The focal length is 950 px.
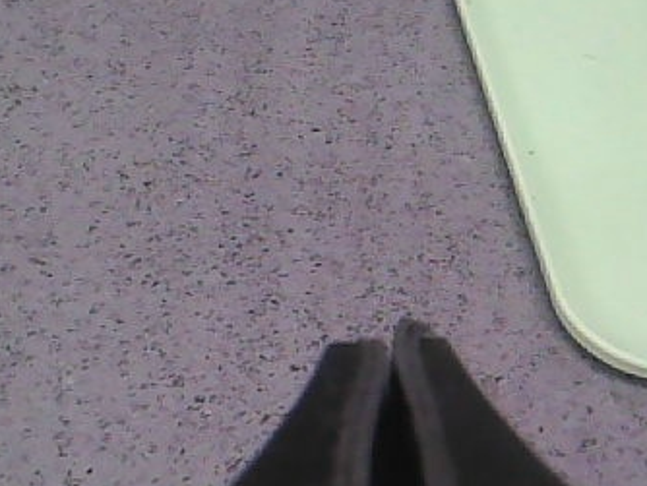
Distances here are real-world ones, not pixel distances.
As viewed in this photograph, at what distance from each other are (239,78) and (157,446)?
178mm

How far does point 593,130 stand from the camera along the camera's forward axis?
400 mm

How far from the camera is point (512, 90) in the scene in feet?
1.360

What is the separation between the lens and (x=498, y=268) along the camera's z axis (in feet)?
1.138

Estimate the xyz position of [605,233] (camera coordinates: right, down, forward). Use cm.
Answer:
(10.8, -0.4, 35.9)

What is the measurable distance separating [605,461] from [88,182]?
0.691ft

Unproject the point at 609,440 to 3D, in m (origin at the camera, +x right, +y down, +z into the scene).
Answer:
(0.090, 0.062, 0.301)

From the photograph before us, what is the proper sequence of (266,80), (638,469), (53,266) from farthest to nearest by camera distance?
(266,80), (53,266), (638,469)

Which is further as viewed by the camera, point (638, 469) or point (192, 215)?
point (192, 215)

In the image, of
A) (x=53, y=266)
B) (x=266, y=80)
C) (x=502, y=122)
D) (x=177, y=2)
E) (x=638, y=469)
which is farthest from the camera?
(x=177, y=2)

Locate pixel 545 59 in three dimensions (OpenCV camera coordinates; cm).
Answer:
(10.3, -8.5, 43.1)

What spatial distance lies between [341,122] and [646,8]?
182mm

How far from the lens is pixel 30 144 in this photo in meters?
0.379

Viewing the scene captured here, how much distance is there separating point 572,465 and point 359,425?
217 millimetres

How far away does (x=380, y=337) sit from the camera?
333 millimetres

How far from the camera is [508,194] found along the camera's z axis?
1.226 feet

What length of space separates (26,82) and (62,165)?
0.054 m

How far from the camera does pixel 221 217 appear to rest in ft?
1.173

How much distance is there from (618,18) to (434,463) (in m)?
0.416

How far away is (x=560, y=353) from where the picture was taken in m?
0.322

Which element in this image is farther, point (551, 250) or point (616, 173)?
point (616, 173)

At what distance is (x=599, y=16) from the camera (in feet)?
1.503

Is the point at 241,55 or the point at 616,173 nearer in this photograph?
the point at 616,173
